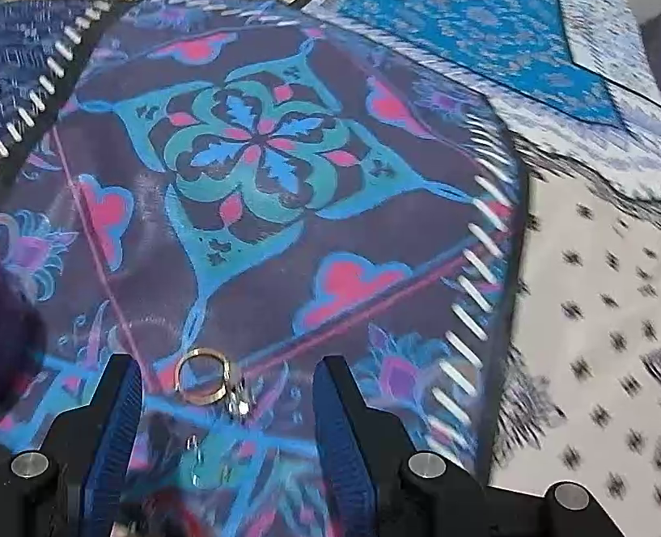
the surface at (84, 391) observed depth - 14.2 cm
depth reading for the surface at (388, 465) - 8.3 cm
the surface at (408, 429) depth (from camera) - 15.1 cm
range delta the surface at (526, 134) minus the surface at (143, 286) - 8.4 cm
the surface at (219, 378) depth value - 15.5 cm
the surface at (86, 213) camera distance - 16.8 cm
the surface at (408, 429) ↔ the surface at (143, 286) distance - 10.0 cm
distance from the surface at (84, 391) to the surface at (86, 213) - 6.8 cm
